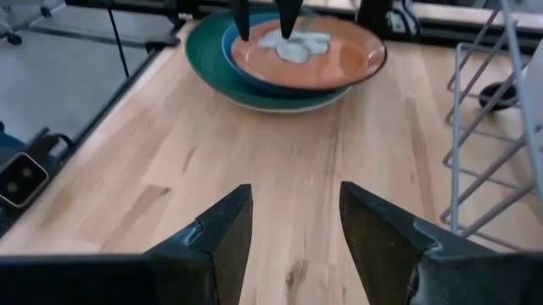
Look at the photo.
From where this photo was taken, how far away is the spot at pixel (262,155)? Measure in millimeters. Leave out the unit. 332
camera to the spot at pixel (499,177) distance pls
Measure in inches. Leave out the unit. 12
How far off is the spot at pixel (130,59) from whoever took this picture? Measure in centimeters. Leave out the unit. 168
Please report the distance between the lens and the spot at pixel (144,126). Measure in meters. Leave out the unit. 0.36
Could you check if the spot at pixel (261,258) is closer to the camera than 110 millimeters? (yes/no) no
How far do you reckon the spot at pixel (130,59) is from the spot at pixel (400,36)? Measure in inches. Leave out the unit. 65
